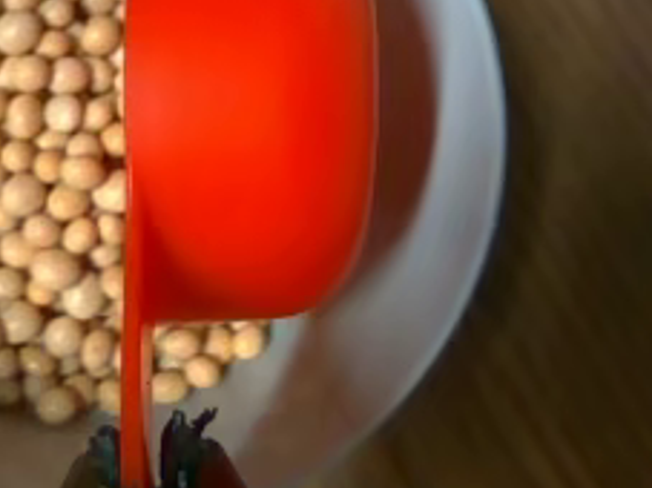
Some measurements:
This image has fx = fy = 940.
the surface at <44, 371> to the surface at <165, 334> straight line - 2.2 cm
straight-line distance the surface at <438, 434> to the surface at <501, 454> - 1.6 cm
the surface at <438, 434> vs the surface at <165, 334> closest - the surface at <165, 334>
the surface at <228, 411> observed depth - 15.8 cm
